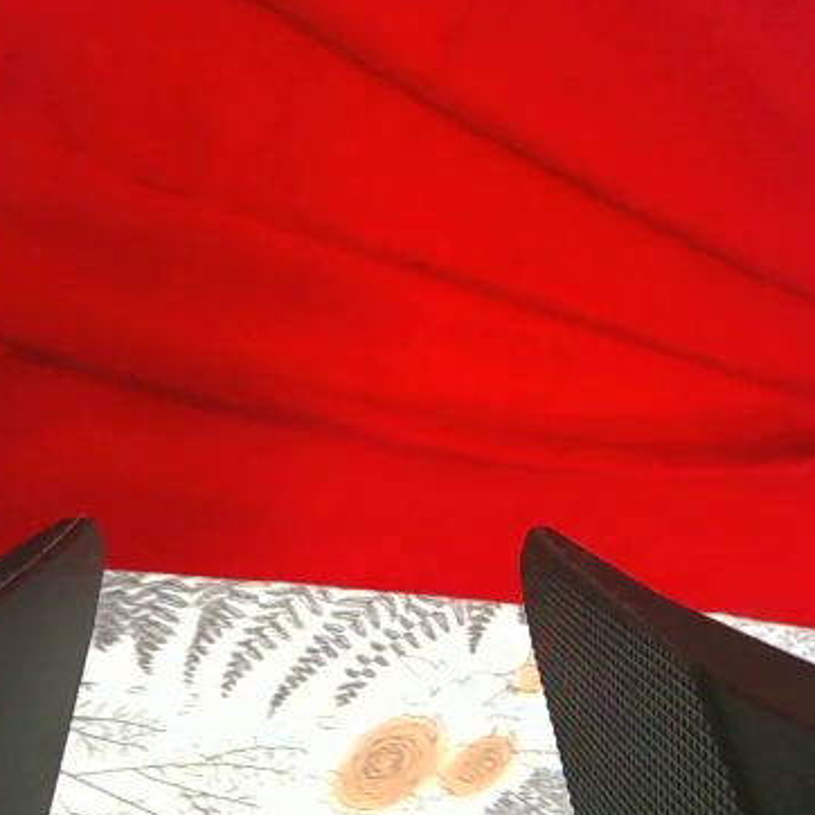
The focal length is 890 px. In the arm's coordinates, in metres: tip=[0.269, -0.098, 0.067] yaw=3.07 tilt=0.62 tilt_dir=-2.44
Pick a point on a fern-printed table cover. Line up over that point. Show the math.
Fern-printed table cover: pixel (311, 775)
Spot straight below the gripper: (202, 431)
Offset right in the picture ≈ 0.031 m
Offset up in the picture ≈ -0.124 m
Picture right, in the arm's axes = (cos(yaw), sin(yaw)) = (cos(3.07), sin(3.07)) = (-0.997, 0.072)
Picture up, in the arm's axes = (-sin(yaw), cos(yaw)) = (-0.072, -0.997)
Move = offset right · picture right + offset up · picture up = 0.031 · (-0.997, 0.072) + (-0.124) · (-0.072, -0.997) = (-0.022, 0.126) m
Target = tip + move = (0.269, -0.098) + (-0.022, 0.126) = (0.247, 0.028) m
Length of the move = √((-0.022)² + 0.126²) = 0.128 m
Already lined up (within 0.02 m)? 0.128 ≥ 0.02, so no
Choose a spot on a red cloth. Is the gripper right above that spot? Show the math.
Red cloth: pixel (311, 235)
Spot straight below the gripper: (202, 431)
Offset right in the picture ≈ 0.026 m
Offset up in the picture ≈ 0.039 m
Picture right, in the arm's axes = (cos(yaw), sin(yaw)) = (cos(3.07), sin(3.07)) = (-0.997, 0.072)
Picture up, in the arm's axes = (-sin(yaw), cos(yaw)) = (-0.072, -0.997)
Move = offset right · picture right + offset up · picture up = 0.026 · (-0.997, 0.072) + 0.039 · (-0.072, -0.997) = (-0.029, -0.037) m
Target = tip + move = (0.269, -0.098) + (-0.029, -0.037) = (0.240, -0.135) m
Length of the move = √((-0.029)² + (-0.037)²) = 0.047 m
Lined up (within 0.02 m)? 0.047 ≥ 0.02, so no
